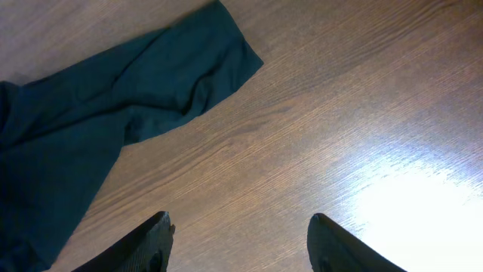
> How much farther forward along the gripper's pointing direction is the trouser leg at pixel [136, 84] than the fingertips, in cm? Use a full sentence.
Ignoring sideways offset, the trouser leg at pixel [136, 84] is ahead of the fingertips along the gripper's pointing direction by 30.1 centimetres.
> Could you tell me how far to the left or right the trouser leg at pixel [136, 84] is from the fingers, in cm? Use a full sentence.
Laterally, the trouser leg at pixel [136, 84] lies away from the gripper tips by 15.9 centimetres left.
